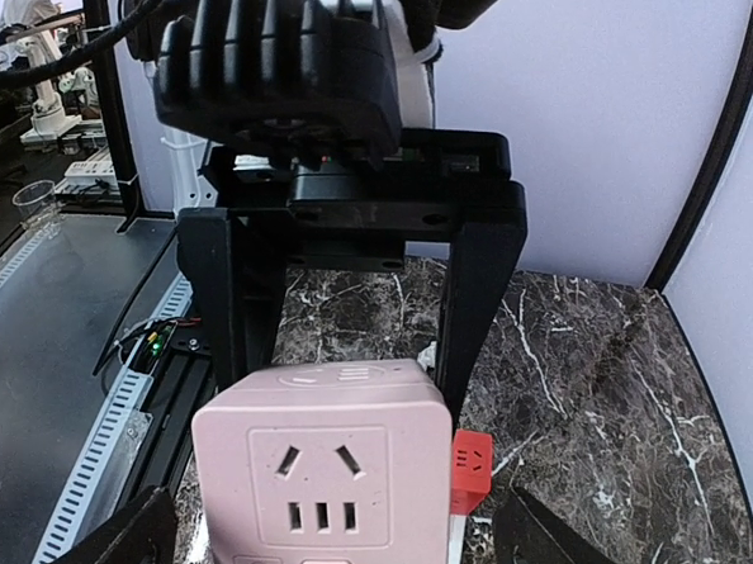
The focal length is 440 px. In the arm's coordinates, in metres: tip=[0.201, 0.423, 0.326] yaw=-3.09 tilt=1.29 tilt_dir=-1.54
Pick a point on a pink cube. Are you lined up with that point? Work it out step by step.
Pink cube: pixel (322, 484)
Spot straight below the gripper: (336, 515)
Error right in the image ~ -0.003 m
Error up in the image ~ 0.005 m
Image right, in the arm's axes = (cos(yaw), sin(yaw)) = (cos(-3.09), sin(-3.09)) = (-0.999, -0.052)
Image up, in the arm's axes = (-sin(yaw), cos(yaw)) = (0.052, -0.999)
Move = error right * image right + error up * image up = -0.003 * (-0.999, -0.052) + 0.005 * (0.052, -0.999) = (0.003, -0.005) m
New position = tip + move = (0.201, 0.423) + (0.003, -0.005) = (0.204, 0.418) m
Length of the move = sqrt(0.003**2 + (-0.005)**2) = 0.006 m
Lined up (within 0.02 m)? 0.006 < 0.02, so yes
